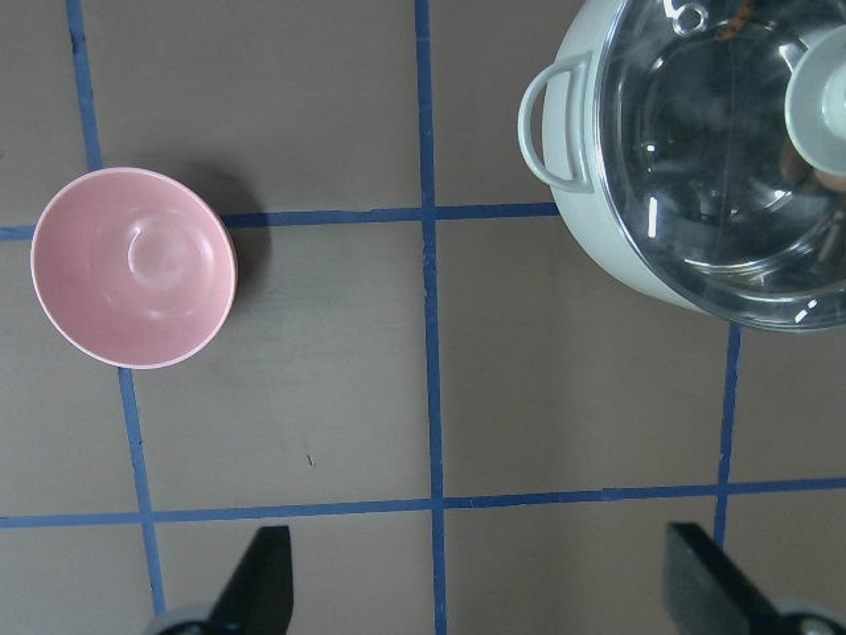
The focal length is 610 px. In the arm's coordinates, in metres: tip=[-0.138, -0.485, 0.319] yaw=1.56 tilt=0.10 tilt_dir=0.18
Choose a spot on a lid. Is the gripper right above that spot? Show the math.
Lid: at (727, 211)
Where the gripper would land: (434, 311)
Error right in the picture ≈ 0.199 m
Error up in the picture ≈ 0.076 m
Picture right, in the arm's axes = (cos(yaw), sin(yaw)) = (cos(1.56), sin(1.56)) = (0.011, 1.000)
Picture up, in the arm's axes = (-sin(yaw), cos(yaw)) = (-1.000, 0.011)
Move = error right · picture right + error up · picture up = 0.199 · (0.011, 1.000) + 0.076 · (-1.000, 0.011) = (-0.074, 0.200) m
New position = tip + move = (-0.138, -0.485) + (-0.074, 0.200) = (-0.212, -0.285) m
Length of the move = √((-0.074)² + 0.200²) = 0.213 m
Lined up (within 0.02 m)? 0.213 ≥ 0.02, so no
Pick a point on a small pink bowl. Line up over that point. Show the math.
Small pink bowl: at (134, 257)
Where the gripper would land: (434, 311)
Error right in the picture ≈ -0.220 m
Error up in the picture ≈ 0.045 m
Picture right, in the arm's axes = (cos(yaw), sin(yaw)) = (cos(1.56), sin(1.56)) = (0.011, 1.000)
Picture up, in the arm's axes = (-sin(yaw), cos(yaw)) = (-1.000, 0.011)
Move = error right · picture right + error up · picture up = -0.220 · (0.011, 1.000) + 0.045 · (-1.000, 0.011) = (-0.047, -0.220) m
New position = tip + move = (-0.138, -0.485) + (-0.047, -0.220) = (-0.185, -0.705) m
Length of the move = √((-0.047)² + (-0.220)²) = 0.225 m
Lined up to begin with (within 0.02 m)? 0.225 ≥ 0.02, so no
